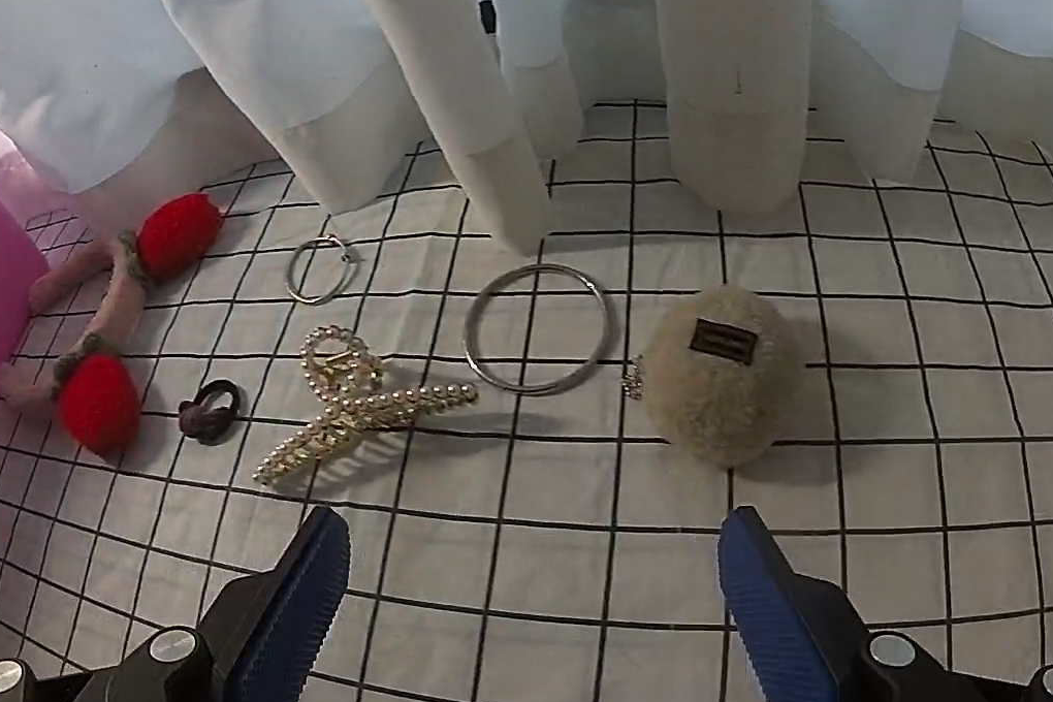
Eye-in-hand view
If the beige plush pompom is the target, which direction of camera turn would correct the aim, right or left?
Right.
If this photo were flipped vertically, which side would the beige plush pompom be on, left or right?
Right.
